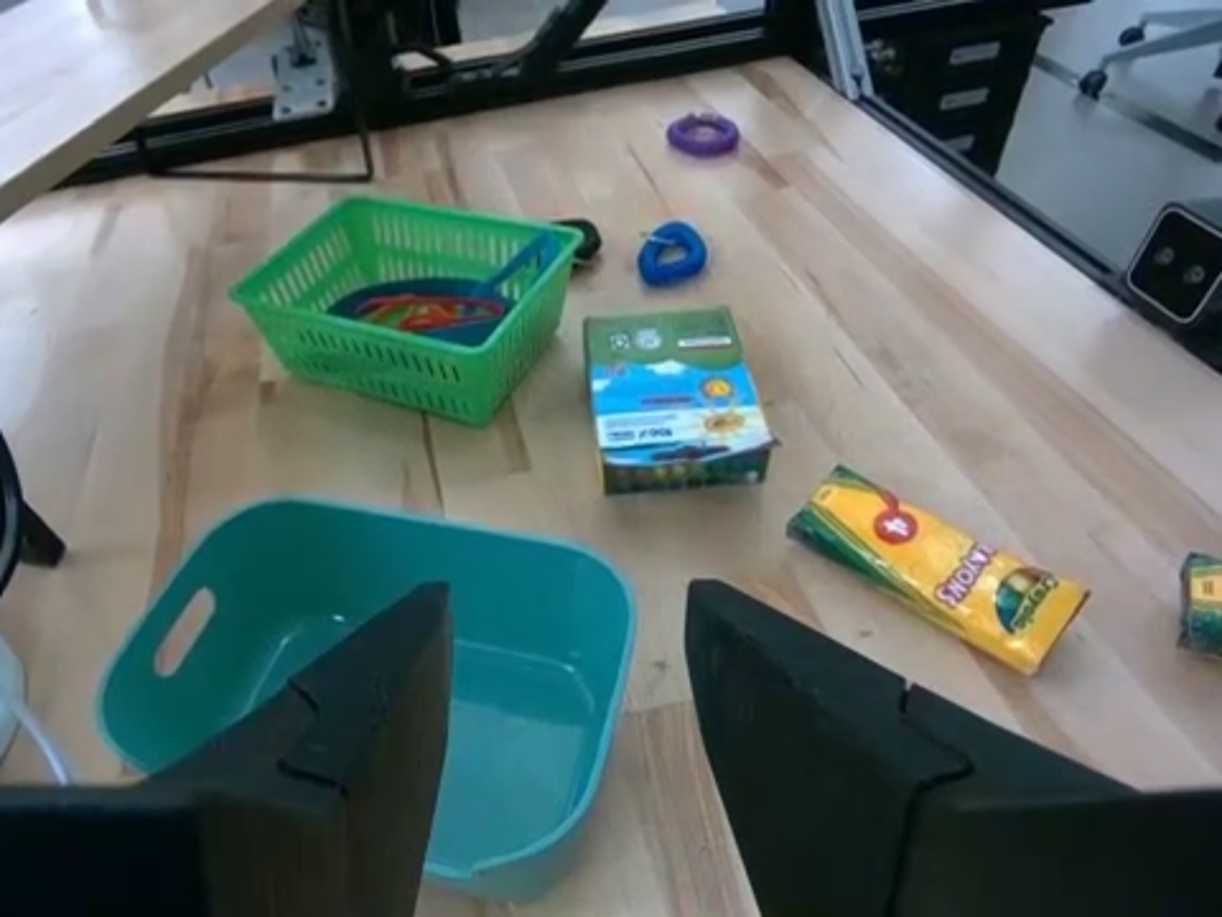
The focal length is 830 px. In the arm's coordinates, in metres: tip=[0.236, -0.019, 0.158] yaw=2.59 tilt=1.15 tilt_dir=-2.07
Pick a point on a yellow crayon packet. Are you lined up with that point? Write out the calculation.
Yellow crayon packet: at (1009, 607)
Spot straight below the gripper: below the picture
Offset right in the picture: about 0.146 m
Offset up in the picture: about 0.101 m
Picture right, in the arm's axes = (cos(yaw), sin(yaw)) = (cos(2.59), sin(2.59)) = (-0.852, 0.524)
Picture up, in the arm's axes = (-sin(yaw), cos(yaw)) = (-0.524, -0.852)
Move = offset right * picture right + offset up * picture up = 0.146 * (-0.852, 0.524) + 0.101 * (-0.524, -0.852) = (-0.177, -0.010) m
Target = tip + move = (0.236, -0.019) + (-0.177, -0.010) = (0.059, -0.029) m
Distance to move = sqrt((-0.177)^2 + (-0.010)^2) = 0.177 m
Lined up (within 0.02 m)? 0.177 >= 0.02, so no
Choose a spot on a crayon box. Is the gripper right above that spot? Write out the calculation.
Crayon box: at (681, 429)
Spot straight below the gripper: below the picture
Offset right in the picture: about 0.049 m
Offset up in the picture: about 0.196 m
Picture right, in the arm's axes = (cos(yaw), sin(yaw)) = (cos(2.59), sin(2.59)) = (-0.852, 0.524)
Picture up, in the arm's axes = (-sin(yaw), cos(yaw)) = (-0.524, -0.852)
Move = offset right * picture right + offset up * picture up = 0.049 * (-0.852, 0.524) + 0.196 * (-0.524, -0.852) = (-0.144, -0.141) m
Target = tip + move = (0.236, -0.019) + (-0.144, -0.141) = (0.092, -0.160) m
Distance to move = sqrt((-0.144)^2 + (-0.141)^2) = 0.202 m
Lined up (within 0.02 m)? 0.202 >= 0.02, so no
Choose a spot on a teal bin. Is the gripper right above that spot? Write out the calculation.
Teal bin: at (301, 564)
Spot straight below the gripper: below the picture
Offset right in the picture: about -0.101 m
Offset up in the picture: about 0.130 m
Picture right, in the arm's axes = (cos(yaw), sin(yaw)) = (cos(2.59), sin(2.59)) = (-0.852, 0.524)
Picture up, in the arm's axes = (-sin(yaw), cos(yaw)) = (-0.524, -0.852)
Move = offset right * picture right + offset up * picture up = -0.101 * (-0.852, 0.524) + 0.130 * (-0.524, -0.852) = (0.018, -0.164) m
Target = tip + move = (0.236, -0.019) + (0.018, -0.164) = (0.254, -0.183) m
Distance to move = sqrt(0.018^2 + (-0.164)^2) = 0.165 m
Lined up (within 0.02 m)? 0.165 >= 0.02, so no
